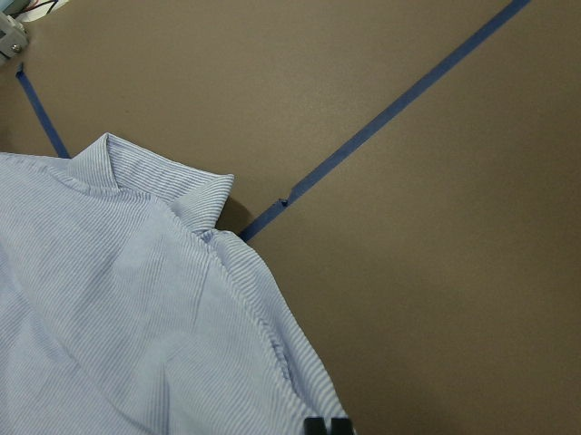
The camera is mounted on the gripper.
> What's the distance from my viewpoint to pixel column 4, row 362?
approx. 30.9 cm
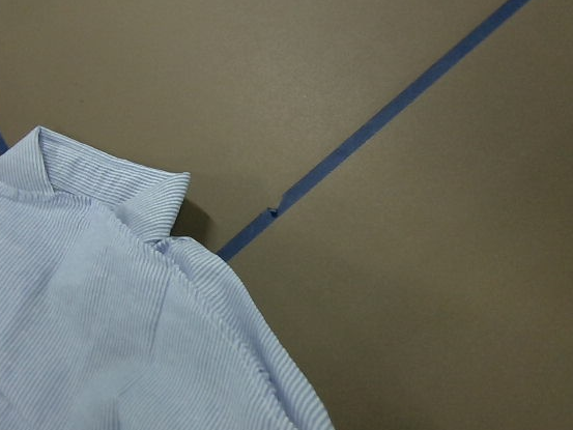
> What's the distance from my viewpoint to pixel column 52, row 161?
approx. 33.4 cm
